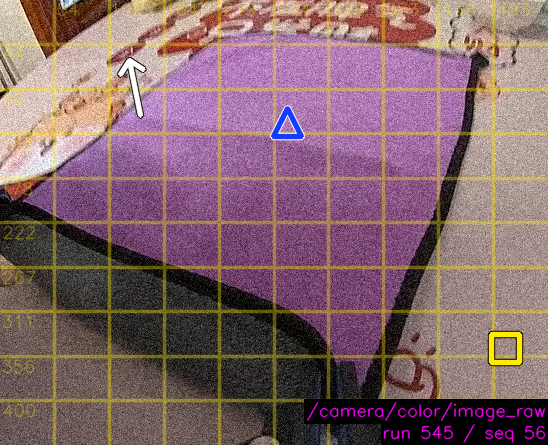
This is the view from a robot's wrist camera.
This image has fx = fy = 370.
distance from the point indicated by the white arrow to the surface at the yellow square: 20.1 inches
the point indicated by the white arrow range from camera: 17.3 inches
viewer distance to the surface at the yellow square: 5.6 inches
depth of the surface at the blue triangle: 10.5 inches
